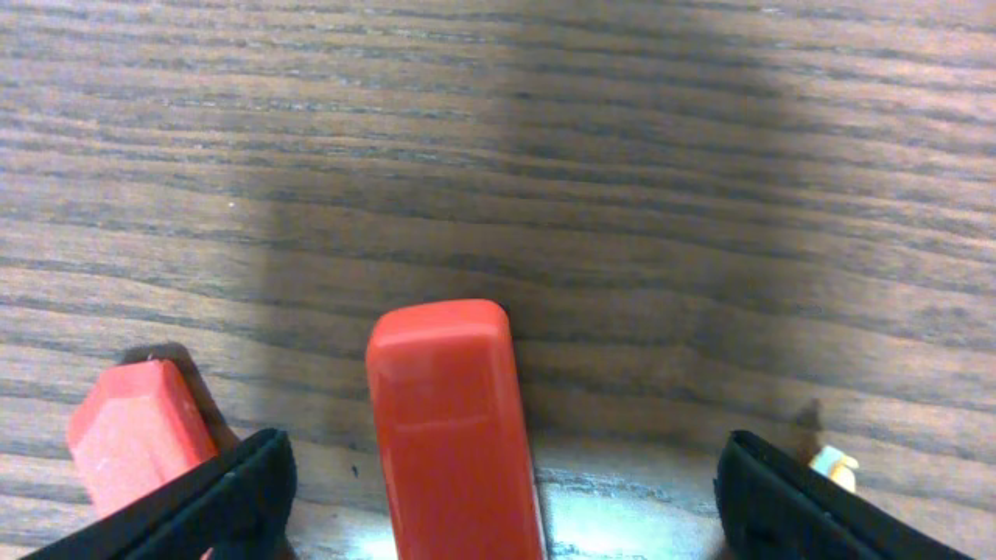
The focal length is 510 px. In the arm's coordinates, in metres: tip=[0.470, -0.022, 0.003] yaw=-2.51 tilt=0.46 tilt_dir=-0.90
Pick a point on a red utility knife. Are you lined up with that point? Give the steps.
Red utility knife: at (441, 358)
Going straight down, the gripper lands at: (497, 459)
Gap right in the picture ≈ -0.006 m
Gap up in the picture ≈ 0.023 m
Picture right, in the arm's axes = (cos(yaw), sin(yaw)) = (cos(-2.51), sin(-2.51)) = (-0.807, -0.590)
Picture up, in the arm's axes = (-sin(yaw), cos(yaw)) = (0.590, -0.807)
Move = gap right · picture right + gap up · picture up = -0.006 · (-0.807, -0.590) + 0.023 · (0.590, -0.807) = (0.018, -0.015) m
Goal = tip + move = (0.470, -0.022) + (0.018, -0.015) = (0.488, -0.037) m
Length of the move = √(0.018² + (-0.015)²) = 0.023 m
Lined up (within 0.02 m)? 0.023 ≥ 0.02, so no
